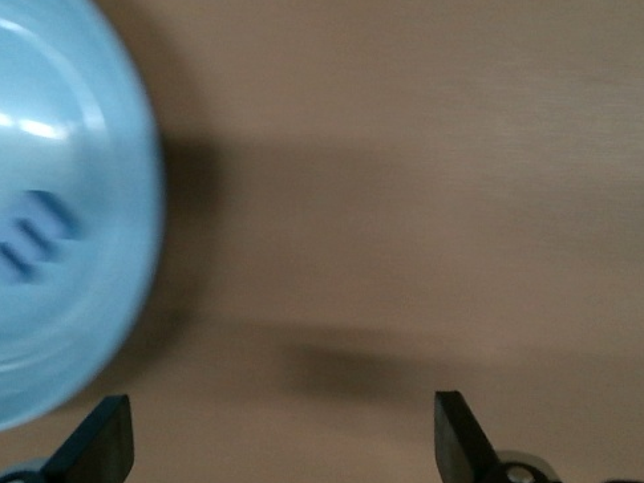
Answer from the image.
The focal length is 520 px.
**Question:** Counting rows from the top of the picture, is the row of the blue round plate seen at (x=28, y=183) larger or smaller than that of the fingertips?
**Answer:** smaller

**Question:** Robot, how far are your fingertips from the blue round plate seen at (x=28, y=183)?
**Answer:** 14.0 cm

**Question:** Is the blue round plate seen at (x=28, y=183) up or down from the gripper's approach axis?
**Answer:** up

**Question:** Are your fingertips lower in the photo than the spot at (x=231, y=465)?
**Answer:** no

